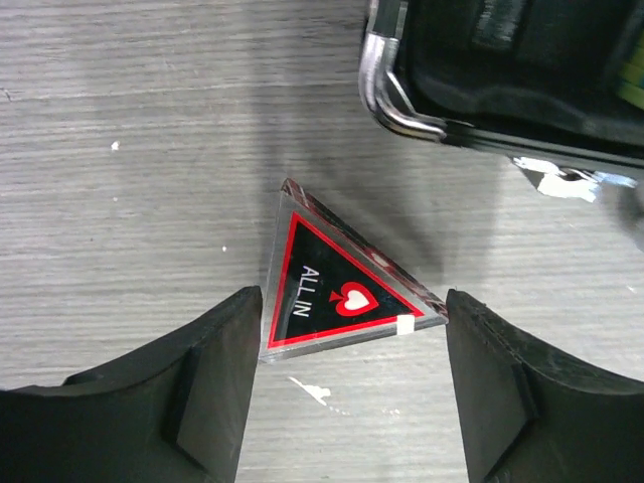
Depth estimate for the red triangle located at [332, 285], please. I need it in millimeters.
~137 millimeters

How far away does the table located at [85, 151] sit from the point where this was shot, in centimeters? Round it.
~14 centimeters

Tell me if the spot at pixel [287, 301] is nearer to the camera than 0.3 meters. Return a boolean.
true

